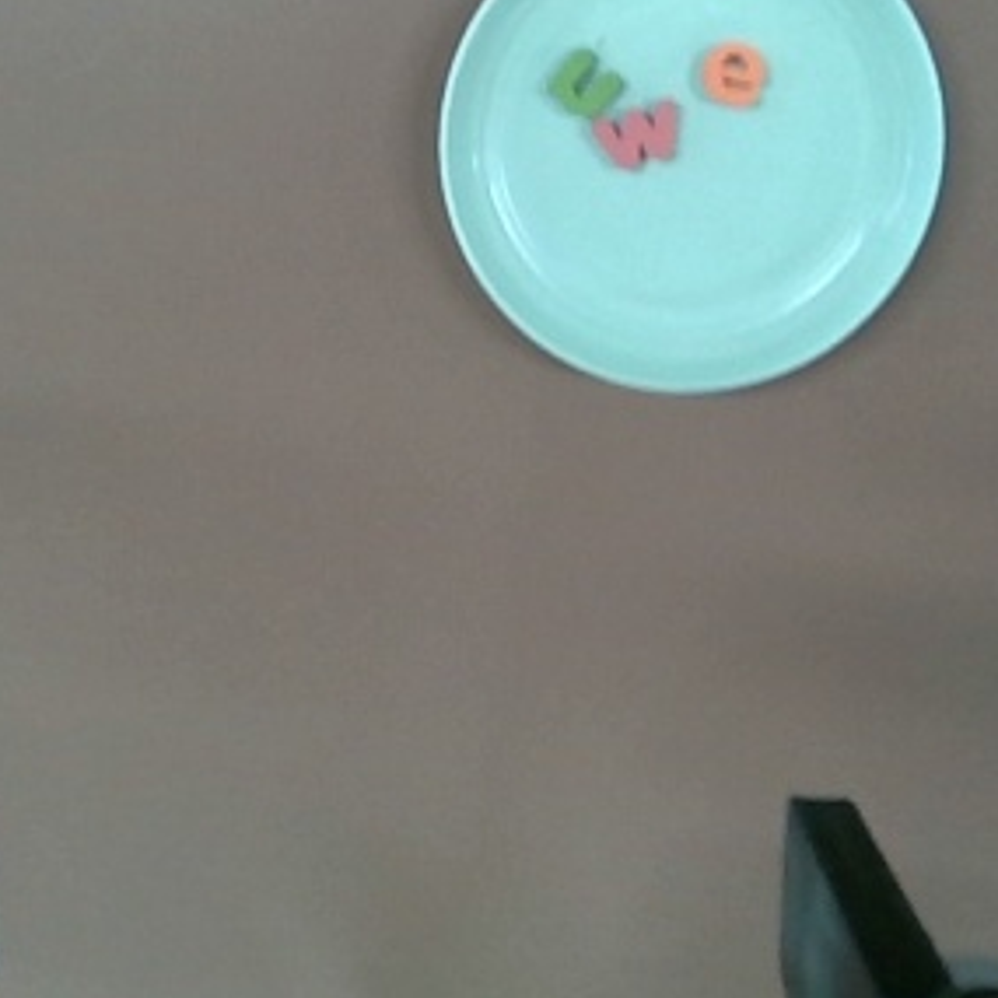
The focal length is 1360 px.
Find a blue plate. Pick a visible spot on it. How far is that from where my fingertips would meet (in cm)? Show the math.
Where the fingertips would meet: pixel (399, 827), depth: about 16.4 cm
Blue plate: pixel (709, 267), depth: about 56.8 cm
Forward = object depth - fingertip depth = 56.8 - 16.4 = 40.4 cm
Right of the fingertips: about 10.3 cm
Down from the fingertips: about -8.8 cm
Total distance = sqrt(forward^2 + right^2 + down^2) = sqrt(40.4^2 + 10.3^2 + (-8.8)^2) = 42.6 cm
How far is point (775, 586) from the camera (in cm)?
60.1
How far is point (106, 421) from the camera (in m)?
0.624
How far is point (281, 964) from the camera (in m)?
0.682
